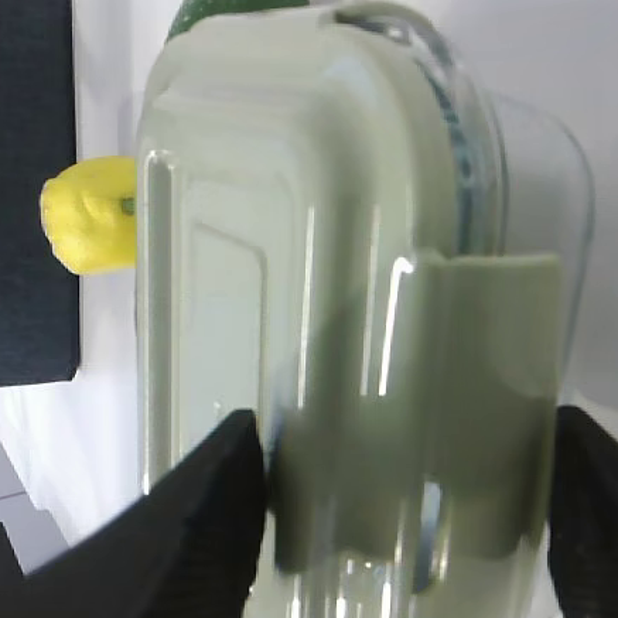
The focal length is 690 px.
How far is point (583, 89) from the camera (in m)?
0.132
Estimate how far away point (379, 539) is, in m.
0.103
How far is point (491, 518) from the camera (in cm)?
10.5
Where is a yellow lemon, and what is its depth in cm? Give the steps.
Location: (89, 201)
Endpoints: (87, 160), (87, 273)
Size in pixels = 273 - 160 = 113 px
Physical size: about 4.5 cm
Depth = focal length * physical size / size in pixels = 690 * 4.5 / 113 = 27.5 cm
